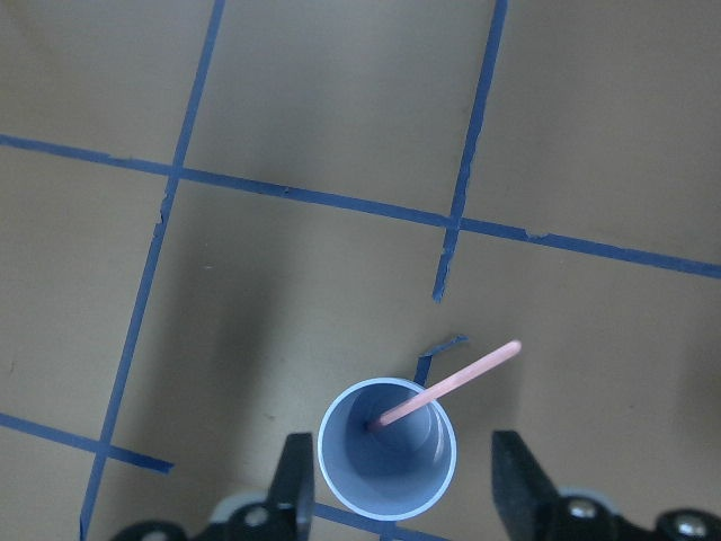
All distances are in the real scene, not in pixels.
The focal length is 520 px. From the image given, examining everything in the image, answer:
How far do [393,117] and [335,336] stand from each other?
7.30 inches

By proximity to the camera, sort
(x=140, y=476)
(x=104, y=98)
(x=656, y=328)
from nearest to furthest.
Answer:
(x=656, y=328), (x=140, y=476), (x=104, y=98)

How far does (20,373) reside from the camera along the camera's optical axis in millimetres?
453

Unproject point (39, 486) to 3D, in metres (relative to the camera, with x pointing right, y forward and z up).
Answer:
(-0.271, 0.438, -0.181)

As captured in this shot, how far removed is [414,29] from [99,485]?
0.460 metres

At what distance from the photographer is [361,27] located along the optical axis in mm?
446

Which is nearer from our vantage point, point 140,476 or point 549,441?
point 549,441

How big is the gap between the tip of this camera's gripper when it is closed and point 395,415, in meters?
0.194

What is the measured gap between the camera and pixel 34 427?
445mm

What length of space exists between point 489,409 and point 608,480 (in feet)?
0.317

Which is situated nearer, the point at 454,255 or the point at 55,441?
the point at 454,255

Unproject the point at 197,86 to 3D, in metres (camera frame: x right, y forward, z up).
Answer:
(-0.145, 0.461, 0.162)

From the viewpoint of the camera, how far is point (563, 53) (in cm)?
41.9

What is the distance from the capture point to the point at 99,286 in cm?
45.2

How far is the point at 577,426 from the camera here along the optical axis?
385mm

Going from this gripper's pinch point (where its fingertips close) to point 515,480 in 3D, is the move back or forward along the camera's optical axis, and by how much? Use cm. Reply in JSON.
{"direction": "back", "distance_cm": 2.9}

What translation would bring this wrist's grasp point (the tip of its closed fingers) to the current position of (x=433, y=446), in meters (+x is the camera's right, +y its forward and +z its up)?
(0.038, 0.211, -0.067)

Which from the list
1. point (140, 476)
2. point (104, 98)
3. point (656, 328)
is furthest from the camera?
point (104, 98)

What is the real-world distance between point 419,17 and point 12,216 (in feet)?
1.315

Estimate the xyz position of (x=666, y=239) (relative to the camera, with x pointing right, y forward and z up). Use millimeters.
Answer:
(227, 392, 23)

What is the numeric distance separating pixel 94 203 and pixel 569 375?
42.1cm

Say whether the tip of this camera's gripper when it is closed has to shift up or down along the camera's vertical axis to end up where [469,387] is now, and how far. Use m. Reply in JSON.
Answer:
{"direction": "down", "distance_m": 0.031}

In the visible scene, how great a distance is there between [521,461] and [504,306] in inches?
10.94

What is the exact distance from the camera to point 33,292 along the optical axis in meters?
0.460

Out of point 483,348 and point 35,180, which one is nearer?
point 483,348

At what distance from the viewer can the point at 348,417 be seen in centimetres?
36.2

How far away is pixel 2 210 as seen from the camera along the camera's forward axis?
0.474 m
